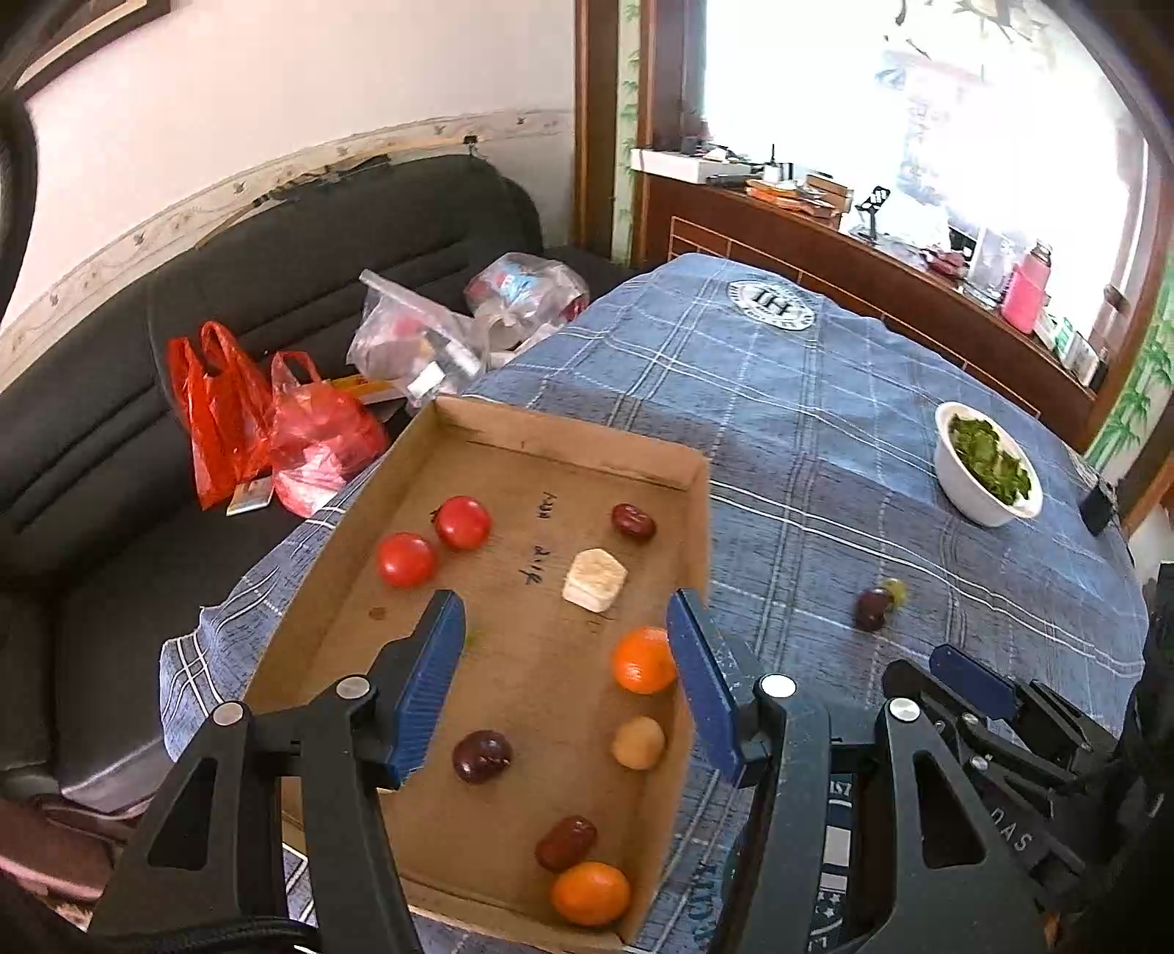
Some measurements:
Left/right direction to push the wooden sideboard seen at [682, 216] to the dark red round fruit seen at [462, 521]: left.
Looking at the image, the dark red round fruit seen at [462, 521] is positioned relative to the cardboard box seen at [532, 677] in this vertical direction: up.
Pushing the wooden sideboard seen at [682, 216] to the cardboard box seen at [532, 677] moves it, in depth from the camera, closer
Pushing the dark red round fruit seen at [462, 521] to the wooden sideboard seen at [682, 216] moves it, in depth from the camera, farther
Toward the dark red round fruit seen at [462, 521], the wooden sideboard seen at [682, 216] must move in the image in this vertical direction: down.
